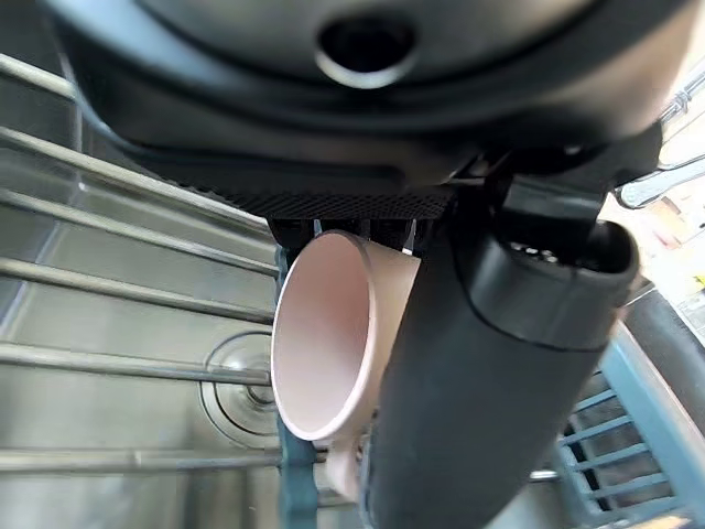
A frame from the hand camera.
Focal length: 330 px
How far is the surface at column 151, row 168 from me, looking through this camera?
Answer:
The surface at column 151, row 168 sits about 6.0 cm away.
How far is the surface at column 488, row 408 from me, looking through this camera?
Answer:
The surface at column 488, row 408 sits about 6.3 cm away.
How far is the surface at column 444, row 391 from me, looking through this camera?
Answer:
The surface at column 444, row 391 sits about 6.4 cm away.
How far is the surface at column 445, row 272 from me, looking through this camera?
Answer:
The surface at column 445, row 272 sits about 6.1 cm away.
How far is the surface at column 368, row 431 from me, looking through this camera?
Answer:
The surface at column 368, row 431 sits about 9.4 cm away.
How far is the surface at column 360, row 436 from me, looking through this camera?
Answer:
The surface at column 360, row 436 sits about 9.7 cm away.
